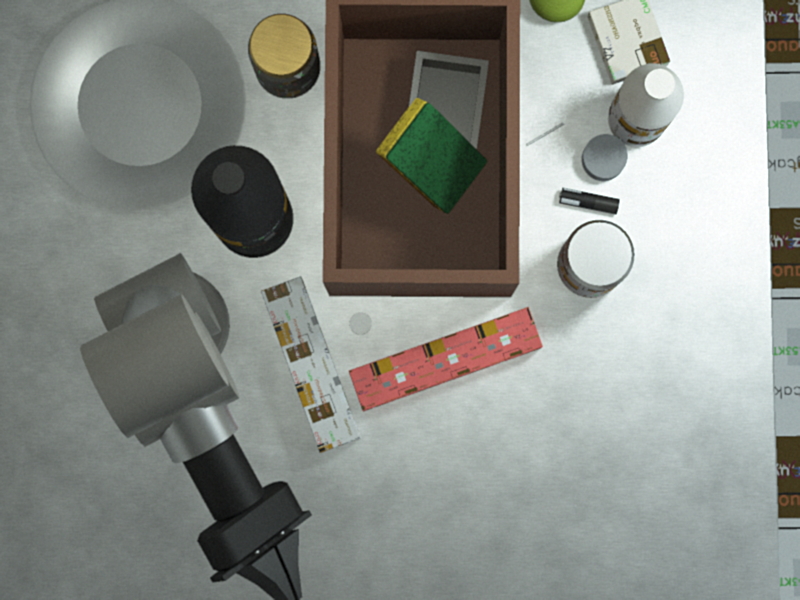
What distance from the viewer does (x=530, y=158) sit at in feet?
7.20

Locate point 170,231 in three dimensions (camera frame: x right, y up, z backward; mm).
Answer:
(-253, 76, -2190)

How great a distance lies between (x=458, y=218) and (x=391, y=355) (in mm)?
173

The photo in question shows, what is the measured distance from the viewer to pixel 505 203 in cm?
204.2

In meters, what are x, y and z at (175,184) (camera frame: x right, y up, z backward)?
(-0.247, 0.127, -2.182)

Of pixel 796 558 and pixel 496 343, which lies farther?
pixel 796 558

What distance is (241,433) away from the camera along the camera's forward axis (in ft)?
7.12

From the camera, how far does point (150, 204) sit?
217.8 centimetres

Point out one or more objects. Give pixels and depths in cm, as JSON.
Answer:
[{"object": "sponge", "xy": [432, 155], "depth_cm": 208.1}, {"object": "can", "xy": [595, 258], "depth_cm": 207.5}]

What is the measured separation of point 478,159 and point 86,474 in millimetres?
548

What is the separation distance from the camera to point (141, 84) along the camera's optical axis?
2200mm

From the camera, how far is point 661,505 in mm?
2163

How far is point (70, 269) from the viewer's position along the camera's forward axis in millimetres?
2187

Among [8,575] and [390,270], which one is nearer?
[390,270]

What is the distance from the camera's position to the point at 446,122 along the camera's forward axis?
6.813 feet

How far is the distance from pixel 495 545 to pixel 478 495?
57 mm

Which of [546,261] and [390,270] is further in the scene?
[546,261]

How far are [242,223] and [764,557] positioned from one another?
2.262 ft
